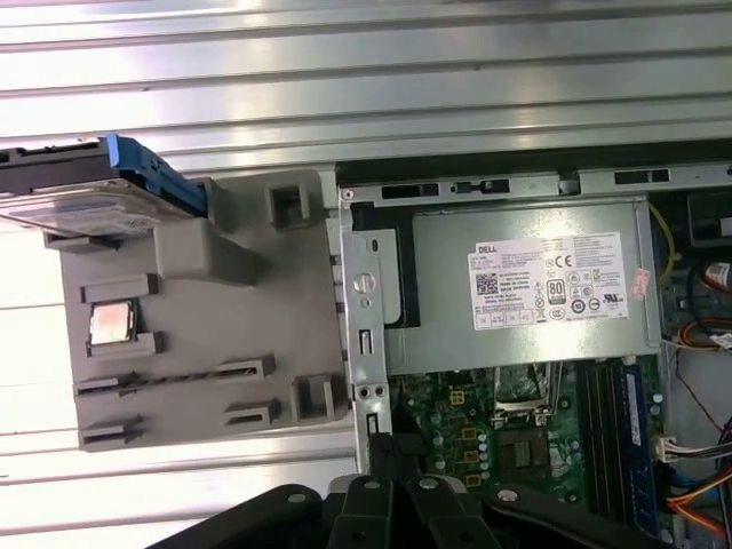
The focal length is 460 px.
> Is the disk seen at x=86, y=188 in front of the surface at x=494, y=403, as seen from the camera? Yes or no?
Yes
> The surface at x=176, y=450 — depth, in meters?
About 0.370 meters
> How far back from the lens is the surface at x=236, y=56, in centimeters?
About 38.3 centimeters
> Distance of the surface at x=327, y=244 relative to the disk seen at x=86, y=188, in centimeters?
About 18.3 centimeters
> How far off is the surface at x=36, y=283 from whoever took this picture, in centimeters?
About 37.2 centimeters
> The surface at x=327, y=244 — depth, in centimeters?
About 37.2 centimeters
